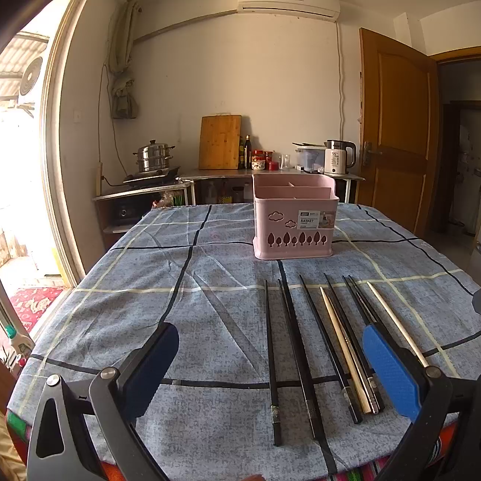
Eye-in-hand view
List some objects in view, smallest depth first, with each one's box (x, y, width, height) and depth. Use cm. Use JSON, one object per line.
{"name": "black chopstick", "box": [264, 280, 18, 166], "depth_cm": 14.1}
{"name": "black chopstick", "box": [299, 275, 64, 149], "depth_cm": 18.1}
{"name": "wooden chopstick", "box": [320, 287, 53, 127], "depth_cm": 19.2}
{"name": "black chopstick", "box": [279, 276, 58, 198], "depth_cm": 19.5}
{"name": "black chopstick", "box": [324, 274, 61, 138], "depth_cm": 27.4}
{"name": "pink plastic utensil basket", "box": [252, 173, 87, 87], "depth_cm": 38.1}
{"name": "electric kettle", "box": [324, 140, 33, 35], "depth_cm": 129.4}
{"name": "brown wooden door", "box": [357, 28, 82, 208], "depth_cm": 130.8}
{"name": "clear plastic container", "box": [296, 147, 30, 25], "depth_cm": 151.9}
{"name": "wooden cutting board", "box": [198, 115, 43, 54], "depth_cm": 153.9}
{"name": "dark glass bottle", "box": [244, 135, 8, 34], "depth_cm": 159.1}
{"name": "clear plastic container", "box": [205, 180, 12, 25], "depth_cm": 164.8}
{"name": "clear plastic container", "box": [243, 182, 10, 21], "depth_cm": 168.0}

